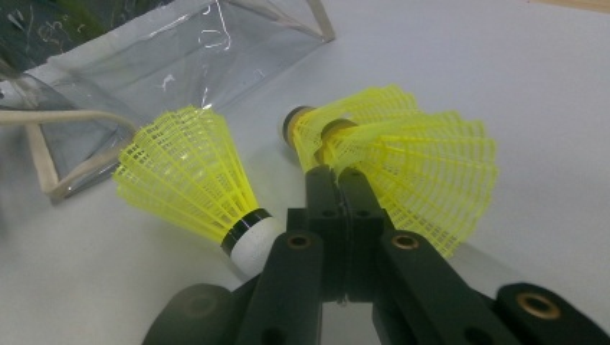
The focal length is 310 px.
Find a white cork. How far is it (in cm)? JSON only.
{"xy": [256, 237], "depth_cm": 12.9}
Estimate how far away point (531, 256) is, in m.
0.125
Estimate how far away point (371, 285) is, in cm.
8.1
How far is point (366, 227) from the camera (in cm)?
8.0
